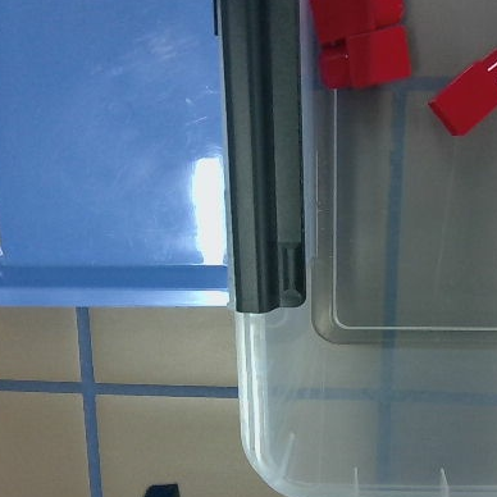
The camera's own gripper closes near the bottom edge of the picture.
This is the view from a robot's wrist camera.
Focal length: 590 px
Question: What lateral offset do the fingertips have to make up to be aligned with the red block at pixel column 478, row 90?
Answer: right by 3.6 in

